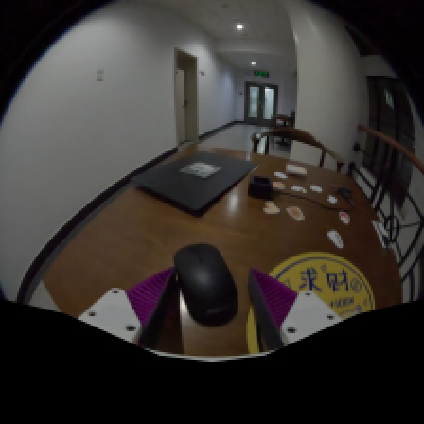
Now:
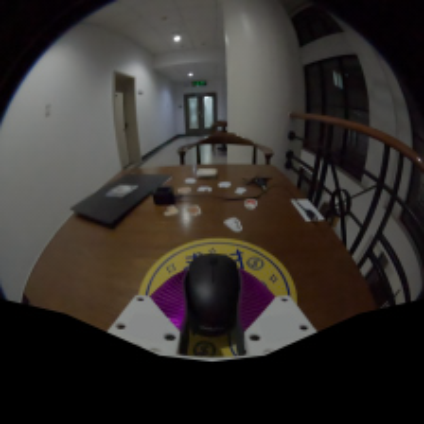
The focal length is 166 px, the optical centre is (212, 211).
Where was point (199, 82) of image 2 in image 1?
[261, 72]
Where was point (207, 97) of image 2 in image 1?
[268, 89]
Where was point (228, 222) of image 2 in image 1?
[330, 235]
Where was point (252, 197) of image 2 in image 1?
[344, 210]
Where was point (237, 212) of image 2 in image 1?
[336, 225]
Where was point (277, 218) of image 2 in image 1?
[366, 239]
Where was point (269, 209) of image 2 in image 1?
[359, 227]
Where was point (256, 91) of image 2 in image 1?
[328, 94]
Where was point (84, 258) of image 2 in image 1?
[155, 251]
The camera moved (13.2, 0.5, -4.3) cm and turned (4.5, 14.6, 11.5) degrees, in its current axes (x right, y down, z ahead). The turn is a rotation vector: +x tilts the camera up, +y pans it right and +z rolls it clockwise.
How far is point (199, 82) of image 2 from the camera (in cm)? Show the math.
In image 1: (261, 72)
Lens distortion: too large to triangulate
Estimated depth ≈ 528.4 cm
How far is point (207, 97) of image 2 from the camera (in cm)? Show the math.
In image 1: (268, 89)
Lens distortion: too large to triangulate
Estimated depth ≈ 568.3 cm
